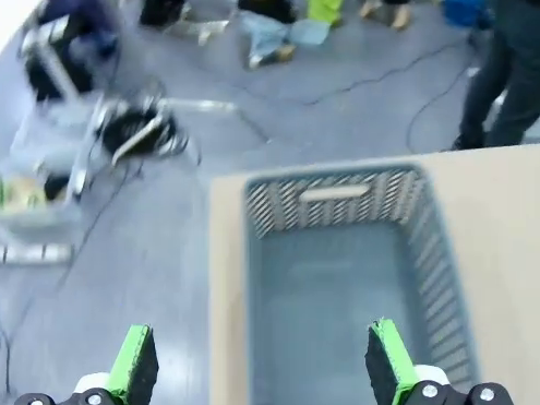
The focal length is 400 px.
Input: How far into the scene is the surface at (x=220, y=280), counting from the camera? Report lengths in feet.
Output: The surface at (x=220, y=280) sits about 1.7 ft away.
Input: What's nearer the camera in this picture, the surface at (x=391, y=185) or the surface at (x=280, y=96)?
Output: That's the surface at (x=391, y=185).
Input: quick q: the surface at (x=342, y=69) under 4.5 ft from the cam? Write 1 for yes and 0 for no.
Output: 0
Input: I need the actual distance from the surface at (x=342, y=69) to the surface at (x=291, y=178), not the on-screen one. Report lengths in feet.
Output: Straight line: 5.8 ft.
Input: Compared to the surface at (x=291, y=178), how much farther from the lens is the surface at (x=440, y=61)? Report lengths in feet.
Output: Approximately 5.2 ft.
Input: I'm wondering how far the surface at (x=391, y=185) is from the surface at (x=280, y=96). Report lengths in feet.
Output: Best guess: 5.2 ft.
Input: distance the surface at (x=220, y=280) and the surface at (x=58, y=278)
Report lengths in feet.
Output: About 4.3 ft apart.
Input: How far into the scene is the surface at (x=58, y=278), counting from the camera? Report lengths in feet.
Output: Its depth is about 4.9 ft.
